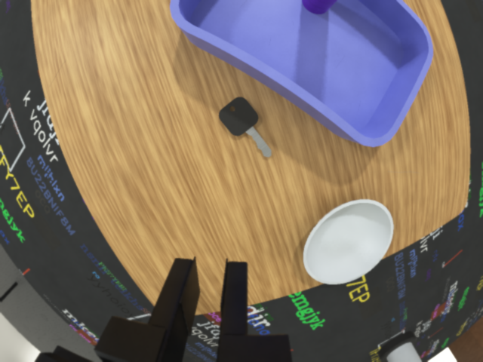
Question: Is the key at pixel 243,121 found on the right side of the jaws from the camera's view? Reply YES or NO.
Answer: YES

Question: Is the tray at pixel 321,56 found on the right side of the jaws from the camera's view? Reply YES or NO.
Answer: YES

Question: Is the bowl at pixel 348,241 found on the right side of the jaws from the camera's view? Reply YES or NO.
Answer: YES

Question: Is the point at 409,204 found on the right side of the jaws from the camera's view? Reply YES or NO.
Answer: YES

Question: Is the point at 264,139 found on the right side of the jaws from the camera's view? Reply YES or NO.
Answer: YES

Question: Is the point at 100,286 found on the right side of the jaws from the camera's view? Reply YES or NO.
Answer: NO

